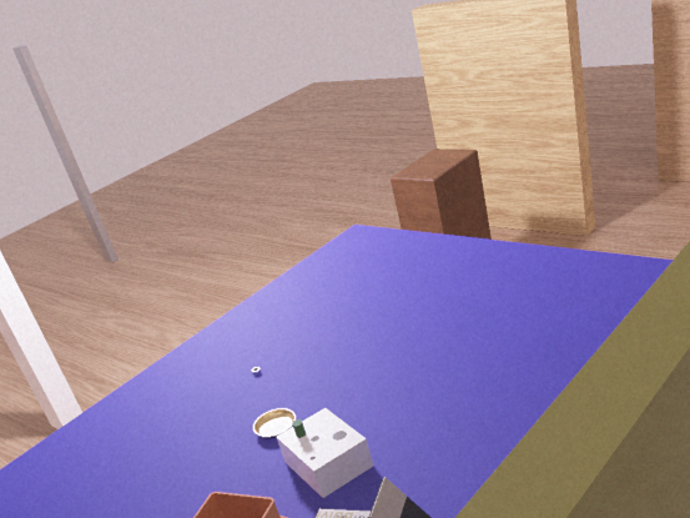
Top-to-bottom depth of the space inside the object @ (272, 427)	0.8 centimetres
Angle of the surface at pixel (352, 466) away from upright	0°
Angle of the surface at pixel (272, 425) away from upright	89°
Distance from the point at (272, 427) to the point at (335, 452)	17.4 centimetres
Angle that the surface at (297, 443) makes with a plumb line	88°
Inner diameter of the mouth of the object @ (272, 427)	5.9 centimetres
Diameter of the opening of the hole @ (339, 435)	1.9 centimetres
